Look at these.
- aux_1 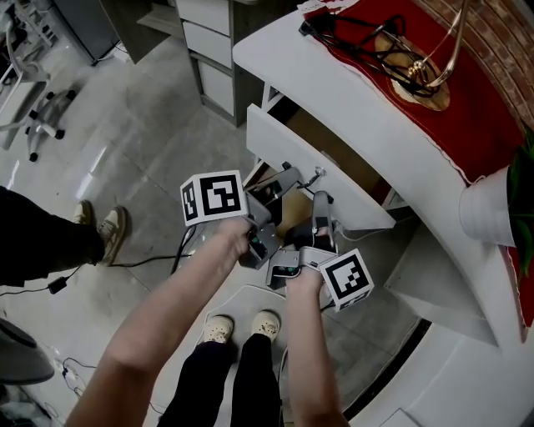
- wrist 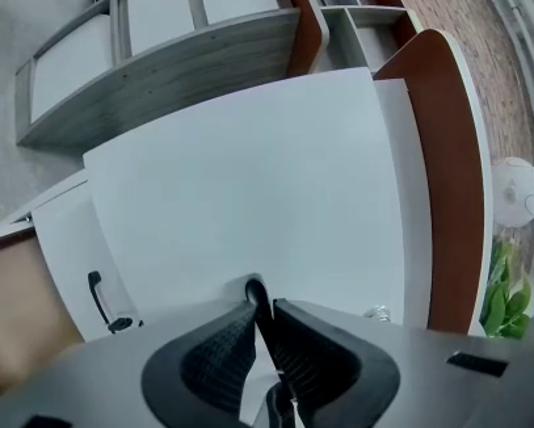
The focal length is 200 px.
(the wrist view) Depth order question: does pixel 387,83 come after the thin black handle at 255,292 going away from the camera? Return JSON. {"value": true}
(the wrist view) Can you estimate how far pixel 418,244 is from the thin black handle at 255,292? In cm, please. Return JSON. {"value_cm": 16.8}
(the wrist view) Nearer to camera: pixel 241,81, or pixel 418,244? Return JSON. {"value": "pixel 418,244"}
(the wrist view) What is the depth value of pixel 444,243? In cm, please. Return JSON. {"value_cm": 15.3}
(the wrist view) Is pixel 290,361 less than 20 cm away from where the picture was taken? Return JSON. {"value": true}
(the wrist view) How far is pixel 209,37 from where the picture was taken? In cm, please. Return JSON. {"value_cm": 25.6}
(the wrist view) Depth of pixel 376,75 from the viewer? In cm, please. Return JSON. {"value_cm": 17.9}
